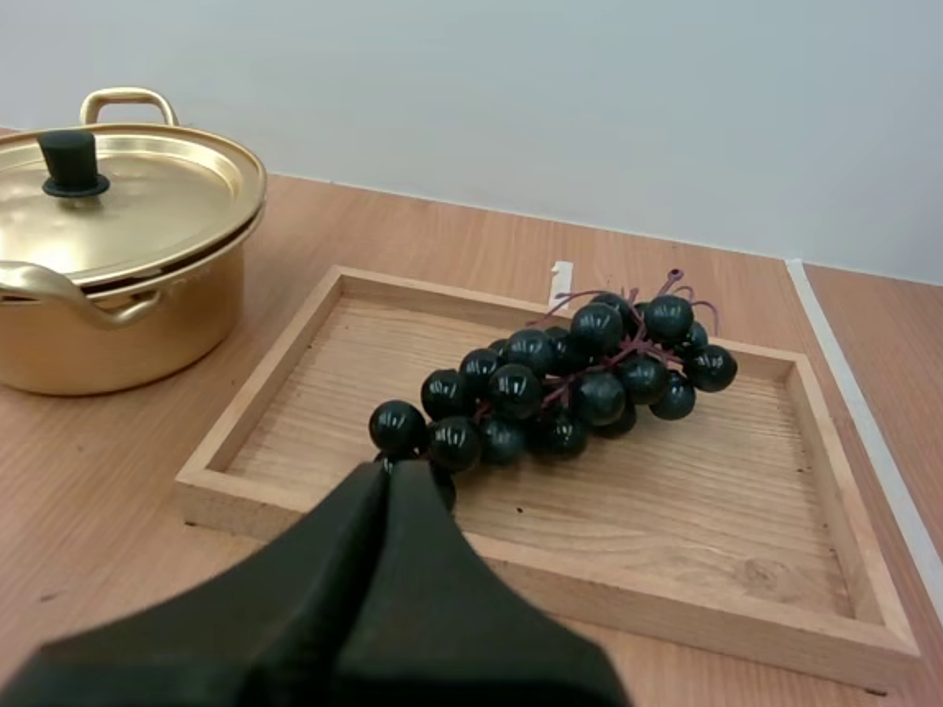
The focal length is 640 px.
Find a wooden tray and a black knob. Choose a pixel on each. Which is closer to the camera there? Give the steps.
Wooden tray: at (712, 530), depth ≈ 25.5 cm
Black knob: at (69, 152), depth ≈ 28.1 cm
Depths: 25.5 < 28.1
Closer: wooden tray
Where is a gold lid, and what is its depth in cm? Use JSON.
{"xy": [186, 188], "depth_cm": 31.4}
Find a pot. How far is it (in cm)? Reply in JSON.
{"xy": [91, 239], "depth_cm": 26.9}
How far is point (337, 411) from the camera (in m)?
0.290
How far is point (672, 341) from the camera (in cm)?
27.6
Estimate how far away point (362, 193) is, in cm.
49.0
